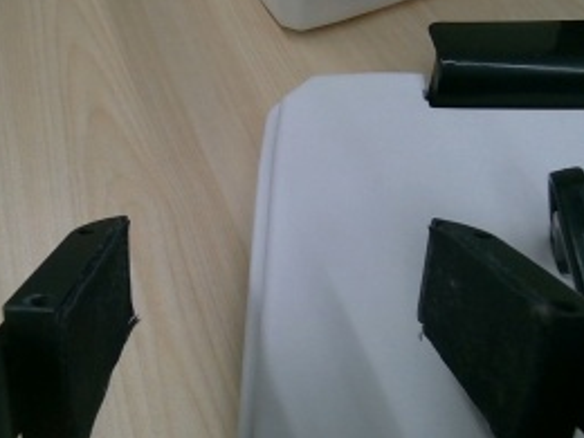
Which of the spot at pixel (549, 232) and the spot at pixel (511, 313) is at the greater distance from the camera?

the spot at pixel (549, 232)

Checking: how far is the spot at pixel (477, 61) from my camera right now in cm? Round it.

around 17 cm

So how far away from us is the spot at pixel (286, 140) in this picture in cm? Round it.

around 17 cm

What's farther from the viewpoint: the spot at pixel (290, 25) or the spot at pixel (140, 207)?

the spot at pixel (290, 25)

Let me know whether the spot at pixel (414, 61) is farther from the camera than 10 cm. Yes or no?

yes

